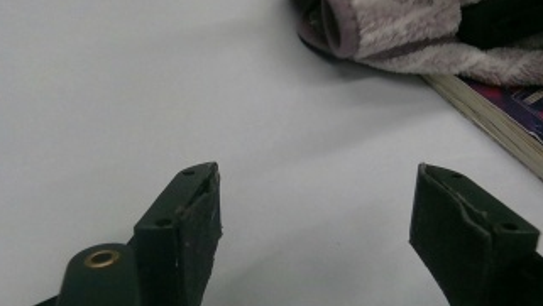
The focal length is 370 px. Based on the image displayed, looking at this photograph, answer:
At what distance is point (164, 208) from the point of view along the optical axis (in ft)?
0.242

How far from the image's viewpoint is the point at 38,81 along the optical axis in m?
0.172

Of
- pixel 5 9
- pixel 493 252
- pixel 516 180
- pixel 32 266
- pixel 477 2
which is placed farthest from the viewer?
pixel 5 9

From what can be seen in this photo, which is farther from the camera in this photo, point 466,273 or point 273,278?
point 273,278

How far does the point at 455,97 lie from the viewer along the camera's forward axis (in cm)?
18.5

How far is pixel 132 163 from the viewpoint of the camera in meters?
0.144

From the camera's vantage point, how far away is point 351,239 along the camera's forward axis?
129 millimetres

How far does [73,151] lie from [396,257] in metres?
0.129

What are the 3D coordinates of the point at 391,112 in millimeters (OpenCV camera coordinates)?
(59, -20, 178)

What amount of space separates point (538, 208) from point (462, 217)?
0.319 ft

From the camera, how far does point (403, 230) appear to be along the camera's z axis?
133 millimetres

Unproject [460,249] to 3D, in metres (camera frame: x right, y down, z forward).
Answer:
(0.041, 0.021, 0.077)

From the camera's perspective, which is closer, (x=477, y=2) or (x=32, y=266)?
(x=32, y=266)

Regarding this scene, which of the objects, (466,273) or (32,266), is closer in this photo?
(466,273)

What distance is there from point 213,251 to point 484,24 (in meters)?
0.174

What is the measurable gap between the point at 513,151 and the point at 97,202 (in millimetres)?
177

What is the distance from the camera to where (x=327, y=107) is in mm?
177

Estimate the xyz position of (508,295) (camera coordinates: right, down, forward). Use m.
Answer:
(0.046, 0.027, 0.068)

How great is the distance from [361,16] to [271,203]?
3.74 inches

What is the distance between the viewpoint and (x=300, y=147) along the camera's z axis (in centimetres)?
15.7

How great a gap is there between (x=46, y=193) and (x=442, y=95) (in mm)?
185

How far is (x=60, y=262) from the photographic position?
115mm

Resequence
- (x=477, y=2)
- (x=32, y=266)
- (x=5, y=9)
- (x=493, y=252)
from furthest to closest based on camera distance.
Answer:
(x=5, y=9)
(x=477, y=2)
(x=32, y=266)
(x=493, y=252)
